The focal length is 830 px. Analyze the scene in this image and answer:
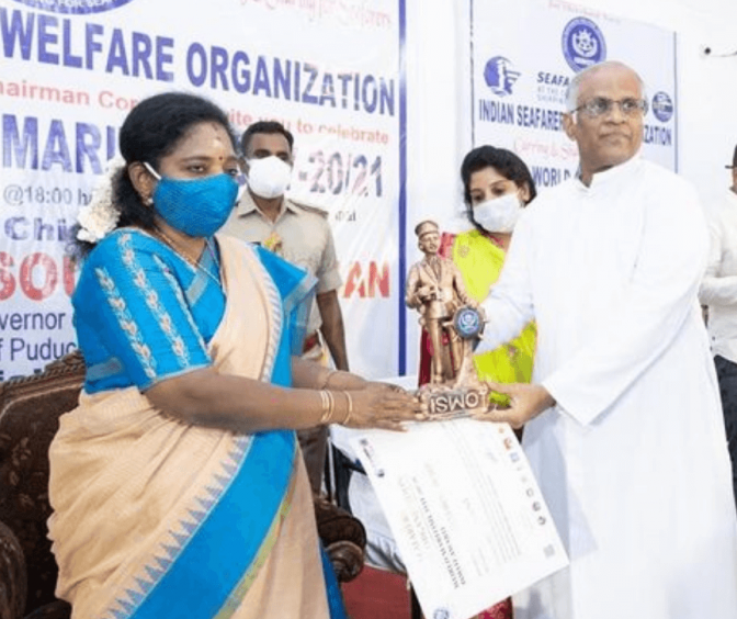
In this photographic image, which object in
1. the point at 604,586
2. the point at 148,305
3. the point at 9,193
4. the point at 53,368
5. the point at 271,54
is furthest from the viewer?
the point at 271,54

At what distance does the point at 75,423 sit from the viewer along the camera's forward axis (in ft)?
4.58

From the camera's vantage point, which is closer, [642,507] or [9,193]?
[642,507]

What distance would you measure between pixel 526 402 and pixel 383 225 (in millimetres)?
2096

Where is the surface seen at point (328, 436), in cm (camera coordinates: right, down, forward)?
(-15, 46, 304)

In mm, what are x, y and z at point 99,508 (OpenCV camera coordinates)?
(-428, 316, 1316)

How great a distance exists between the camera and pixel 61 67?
110 inches

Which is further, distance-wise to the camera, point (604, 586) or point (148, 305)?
point (604, 586)

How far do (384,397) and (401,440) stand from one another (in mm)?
78

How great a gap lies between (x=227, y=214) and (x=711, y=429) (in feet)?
3.75

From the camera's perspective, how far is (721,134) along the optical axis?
202 inches

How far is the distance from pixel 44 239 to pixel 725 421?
101 inches

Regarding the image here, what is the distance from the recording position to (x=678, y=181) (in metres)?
1.81

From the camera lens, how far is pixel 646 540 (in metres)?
1.76

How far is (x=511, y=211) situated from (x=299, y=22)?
49.6 inches

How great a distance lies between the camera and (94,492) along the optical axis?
1317mm

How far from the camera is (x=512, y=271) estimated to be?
203cm

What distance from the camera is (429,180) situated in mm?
3824

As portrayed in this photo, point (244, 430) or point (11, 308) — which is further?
point (11, 308)

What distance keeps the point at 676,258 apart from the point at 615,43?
3.19m

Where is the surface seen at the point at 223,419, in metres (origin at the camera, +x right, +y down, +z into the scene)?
(-0.22, 0.17, 1.28)

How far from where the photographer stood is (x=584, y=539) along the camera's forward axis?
1.77 meters

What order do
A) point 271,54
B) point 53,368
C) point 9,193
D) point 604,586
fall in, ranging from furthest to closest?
point 271,54, point 9,193, point 53,368, point 604,586
